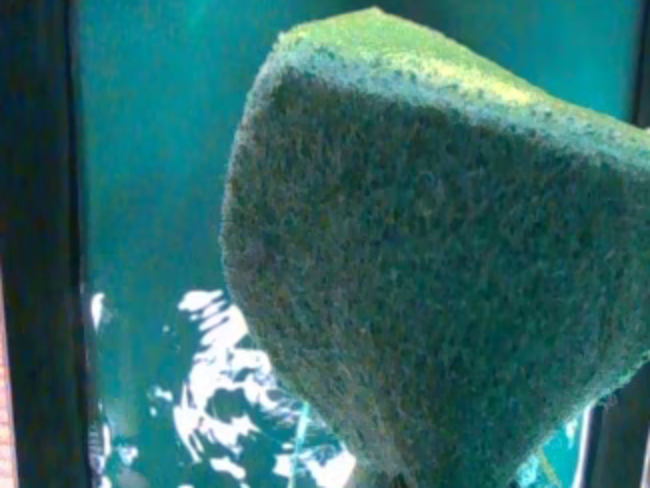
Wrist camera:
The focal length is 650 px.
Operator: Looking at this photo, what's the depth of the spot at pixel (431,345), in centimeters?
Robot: Around 7.6 centimeters
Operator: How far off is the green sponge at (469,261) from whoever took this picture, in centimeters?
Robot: Around 7.3 centimeters
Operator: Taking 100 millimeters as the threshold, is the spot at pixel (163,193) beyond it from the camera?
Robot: Yes
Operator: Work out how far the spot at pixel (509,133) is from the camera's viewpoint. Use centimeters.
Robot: Around 7.0 centimeters
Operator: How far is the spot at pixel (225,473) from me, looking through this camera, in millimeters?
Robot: Around 234 millimeters
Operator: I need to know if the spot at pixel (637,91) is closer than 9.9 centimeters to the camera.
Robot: No
